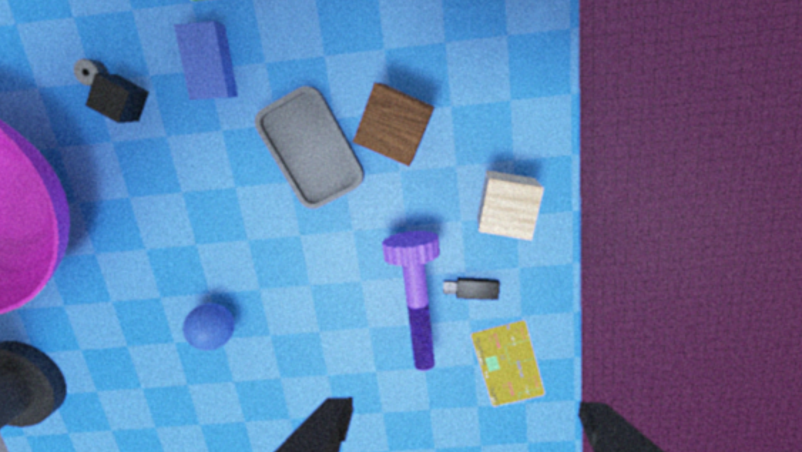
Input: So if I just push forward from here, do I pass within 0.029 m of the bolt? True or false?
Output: False
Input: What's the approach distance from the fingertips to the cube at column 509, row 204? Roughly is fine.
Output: The gripper's remaining advance to be level with the cube at column 509, row 204 is 0.24 m.
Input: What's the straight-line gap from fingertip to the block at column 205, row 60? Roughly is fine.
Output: The distance from the fingertips to the block at column 205, row 60 is 0.35 m.
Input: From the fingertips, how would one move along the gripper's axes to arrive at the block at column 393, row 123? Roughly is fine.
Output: To touch the block at column 393, row 123, the robot must shift its gripper 0.04 m left, 0.07 m up and 0.24 m forward.
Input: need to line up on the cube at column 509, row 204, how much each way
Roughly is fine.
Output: Centering the claw on the cube at column 509, row 204 means moving it 0.05 m right and 0.01 m up.
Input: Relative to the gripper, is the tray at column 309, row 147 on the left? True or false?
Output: True
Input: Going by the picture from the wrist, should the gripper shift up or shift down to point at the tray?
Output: From the wrist cam's viewpoint, getting the tool on the tray means going up.
